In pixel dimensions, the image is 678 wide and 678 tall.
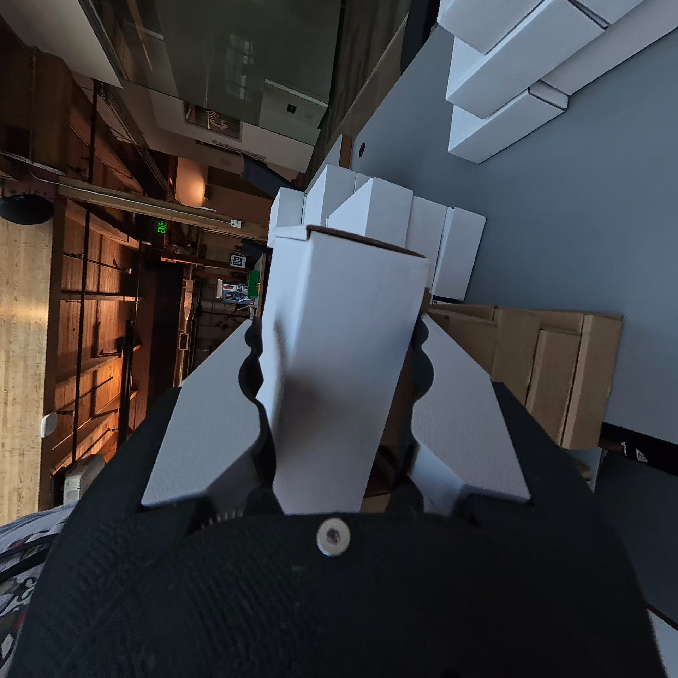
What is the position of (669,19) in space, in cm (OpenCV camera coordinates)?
(23.5, -22.7, 20.2)

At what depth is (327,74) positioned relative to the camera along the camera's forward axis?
12.698ft

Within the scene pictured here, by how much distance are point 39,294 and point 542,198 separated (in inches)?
176.62

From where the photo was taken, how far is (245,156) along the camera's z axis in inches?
52.00

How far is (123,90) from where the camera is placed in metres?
4.20

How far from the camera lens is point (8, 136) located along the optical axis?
2.87m

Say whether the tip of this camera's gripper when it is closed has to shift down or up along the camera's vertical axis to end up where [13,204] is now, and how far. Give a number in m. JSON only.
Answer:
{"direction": "up", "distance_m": 1.281}

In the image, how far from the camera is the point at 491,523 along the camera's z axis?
0.06 metres

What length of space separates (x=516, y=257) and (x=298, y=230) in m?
0.29

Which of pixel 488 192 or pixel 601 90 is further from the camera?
pixel 488 192

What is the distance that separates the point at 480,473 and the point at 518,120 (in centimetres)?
37.3

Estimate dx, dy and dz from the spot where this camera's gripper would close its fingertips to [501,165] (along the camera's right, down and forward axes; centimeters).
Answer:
(19.7, -19.5, 18.8)

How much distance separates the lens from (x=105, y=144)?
448.1cm

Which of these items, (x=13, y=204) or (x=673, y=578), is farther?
(x=13, y=204)

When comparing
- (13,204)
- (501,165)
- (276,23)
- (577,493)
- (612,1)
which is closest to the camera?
(577,493)

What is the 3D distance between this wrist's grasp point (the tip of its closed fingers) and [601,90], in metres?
0.33

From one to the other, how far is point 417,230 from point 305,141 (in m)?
5.12

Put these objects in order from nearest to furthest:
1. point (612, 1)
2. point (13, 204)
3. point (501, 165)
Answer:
point (612, 1) < point (501, 165) < point (13, 204)

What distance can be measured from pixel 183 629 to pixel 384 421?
0.11m

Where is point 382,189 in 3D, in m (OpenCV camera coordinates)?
(0.047, -0.159, 0.303)

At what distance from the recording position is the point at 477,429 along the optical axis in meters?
0.07

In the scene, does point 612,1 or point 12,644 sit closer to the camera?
point 612,1

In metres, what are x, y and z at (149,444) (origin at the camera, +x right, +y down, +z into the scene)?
(-0.047, 0.026, 0.071)

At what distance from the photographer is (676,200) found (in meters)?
0.20

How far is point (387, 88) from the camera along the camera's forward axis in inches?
92.81

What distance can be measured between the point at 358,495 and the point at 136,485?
11.0cm

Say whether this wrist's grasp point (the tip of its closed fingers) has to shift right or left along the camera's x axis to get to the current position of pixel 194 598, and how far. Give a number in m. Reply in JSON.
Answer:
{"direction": "left", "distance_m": 0.020}
